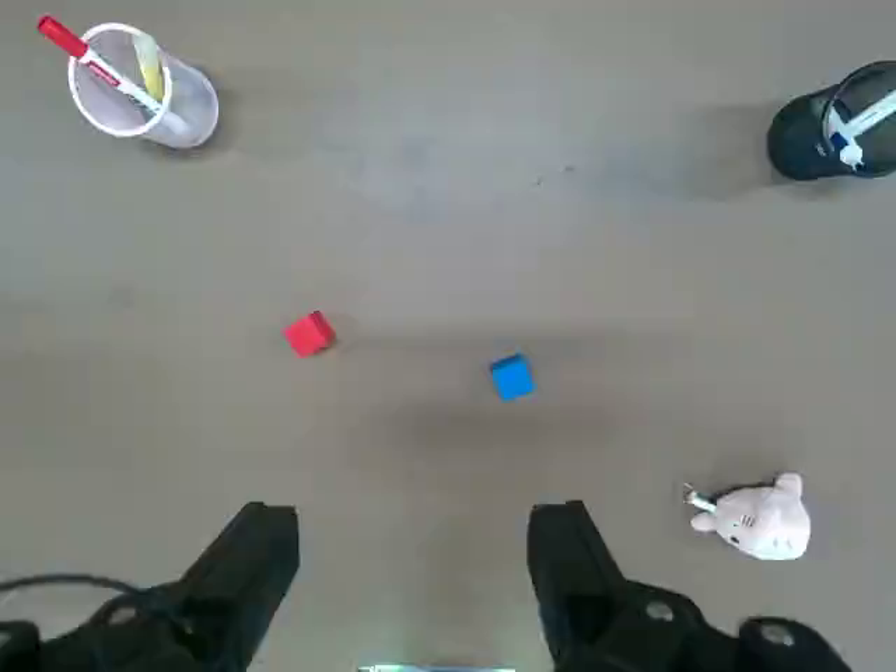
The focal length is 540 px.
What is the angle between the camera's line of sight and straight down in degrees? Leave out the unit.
12
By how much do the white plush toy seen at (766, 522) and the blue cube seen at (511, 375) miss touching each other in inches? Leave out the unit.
8.3
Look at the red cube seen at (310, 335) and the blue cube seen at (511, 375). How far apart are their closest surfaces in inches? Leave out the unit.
6.7
